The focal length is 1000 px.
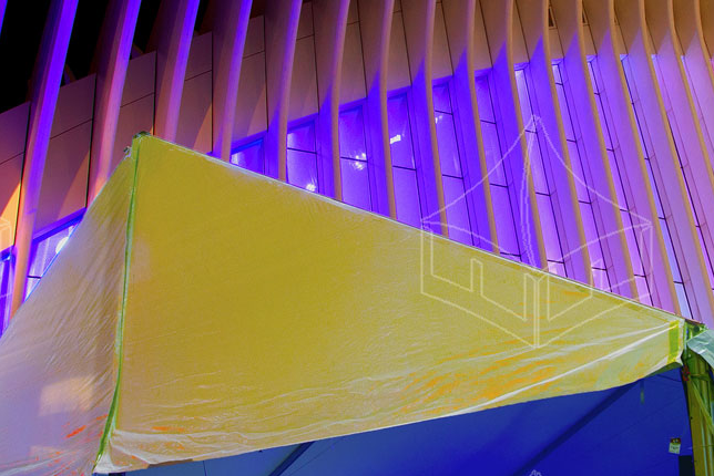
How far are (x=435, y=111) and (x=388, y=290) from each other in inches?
468

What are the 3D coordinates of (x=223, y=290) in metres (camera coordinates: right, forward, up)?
(-0.71, 5.72, -0.29)

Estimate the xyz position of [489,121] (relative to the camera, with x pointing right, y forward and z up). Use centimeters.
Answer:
(236, 1768, 208)

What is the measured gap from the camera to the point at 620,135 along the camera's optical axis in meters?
18.0

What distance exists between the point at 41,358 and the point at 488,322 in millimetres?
2963

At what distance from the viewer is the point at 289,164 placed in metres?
16.3

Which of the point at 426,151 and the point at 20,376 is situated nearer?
the point at 20,376

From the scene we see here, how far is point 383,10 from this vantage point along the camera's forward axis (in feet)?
53.4

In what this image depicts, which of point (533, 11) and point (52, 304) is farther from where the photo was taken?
point (533, 11)

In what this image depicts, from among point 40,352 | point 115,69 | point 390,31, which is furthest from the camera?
point 390,31

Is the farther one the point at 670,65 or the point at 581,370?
the point at 670,65

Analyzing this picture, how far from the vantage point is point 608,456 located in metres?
8.26

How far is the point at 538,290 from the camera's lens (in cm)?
550

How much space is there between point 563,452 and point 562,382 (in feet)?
10.4

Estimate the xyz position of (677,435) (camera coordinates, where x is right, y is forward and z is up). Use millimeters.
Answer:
(2481, 7491, -1544)

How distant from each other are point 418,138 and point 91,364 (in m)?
11.2

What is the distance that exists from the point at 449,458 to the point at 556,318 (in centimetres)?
322

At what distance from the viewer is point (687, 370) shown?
5148 millimetres

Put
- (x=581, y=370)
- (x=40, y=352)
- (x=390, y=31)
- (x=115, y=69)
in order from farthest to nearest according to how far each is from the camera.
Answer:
(x=390, y=31), (x=115, y=69), (x=40, y=352), (x=581, y=370)

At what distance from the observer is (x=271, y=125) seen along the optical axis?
49.5 ft

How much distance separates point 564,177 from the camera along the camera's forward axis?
662 inches

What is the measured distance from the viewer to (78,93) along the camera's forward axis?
15.4 meters

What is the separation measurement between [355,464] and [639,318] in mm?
3734
